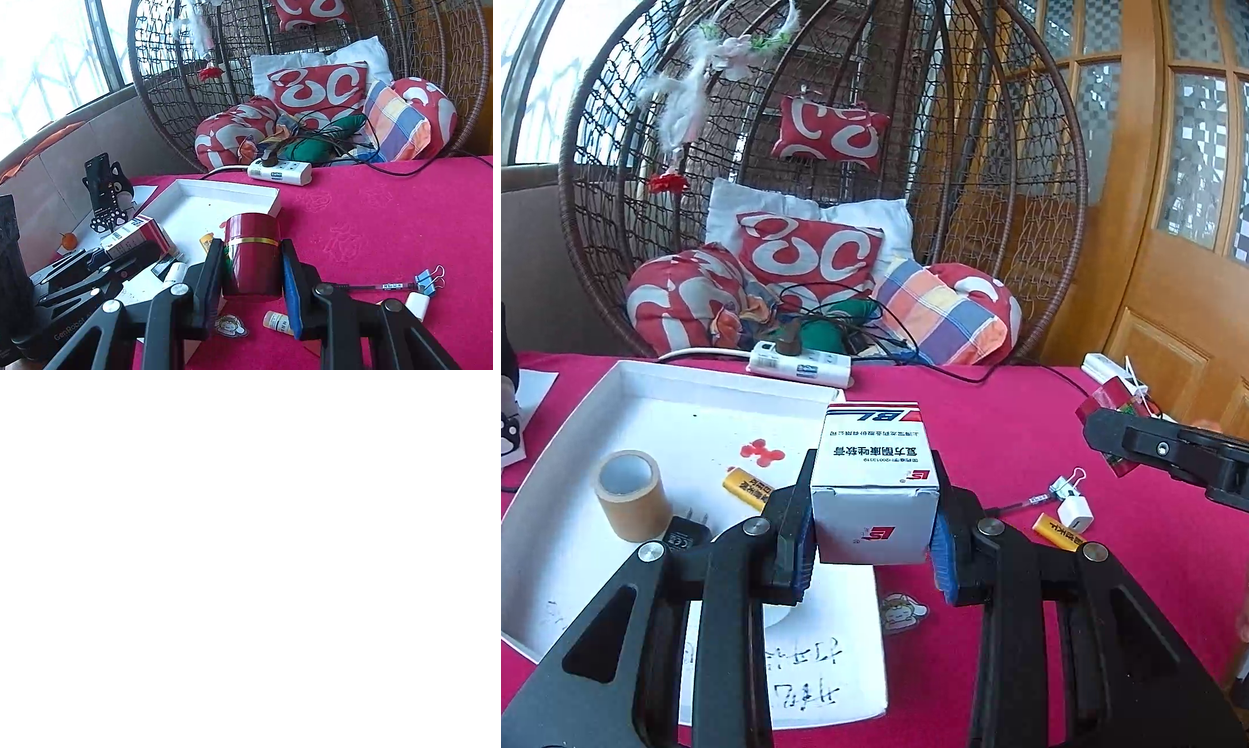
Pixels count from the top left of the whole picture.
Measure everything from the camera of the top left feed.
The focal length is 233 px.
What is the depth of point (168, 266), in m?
0.322
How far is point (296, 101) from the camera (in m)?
0.792
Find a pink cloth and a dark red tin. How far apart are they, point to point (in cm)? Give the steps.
Pink cloth: at (424, 224), depth ≈ 27.3 cm
Dark red tin: at (252, 255), depth ≈ 10.1 cm
Difference across the image ≈ 25.8 cm
Depth difference = 27.3 - 10.1 = 17.2 cm
Distance = sqrt(difference across the image^2 + depth difference^2) = sqrt(25.8^2 + 17.2^2) = 31.0 cm
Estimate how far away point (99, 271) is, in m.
0.133
